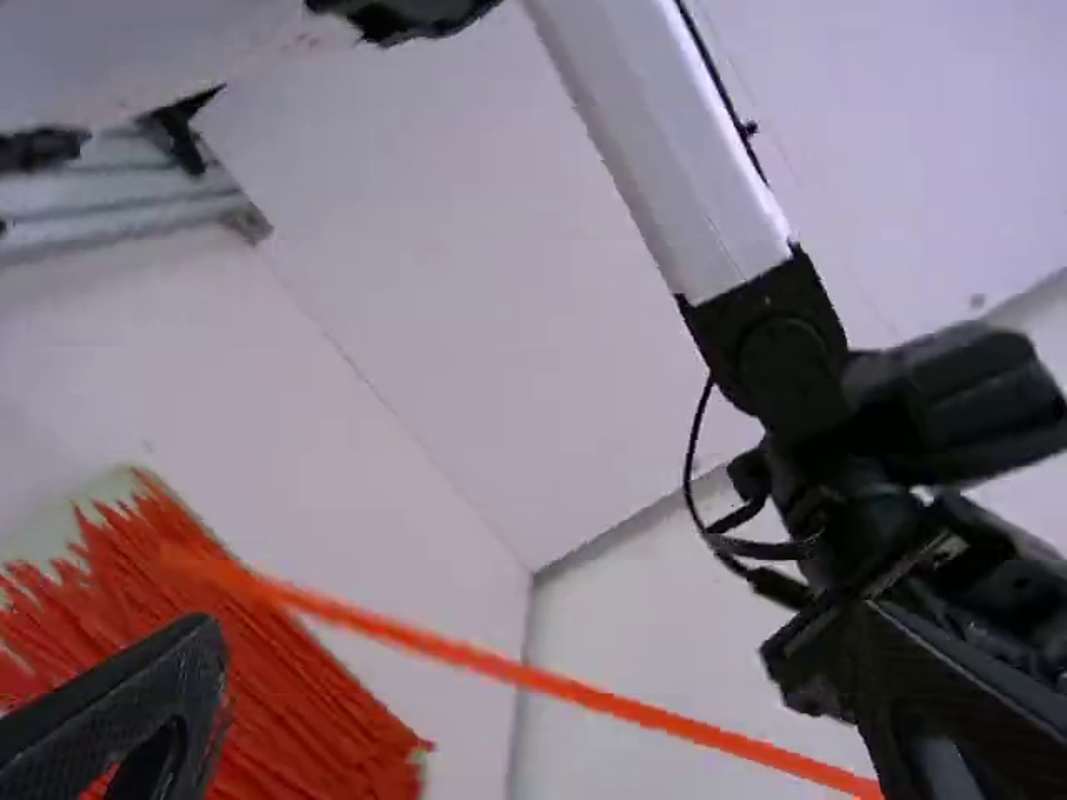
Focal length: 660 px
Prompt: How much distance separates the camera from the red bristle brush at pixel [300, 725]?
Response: Roughly 0.495 m

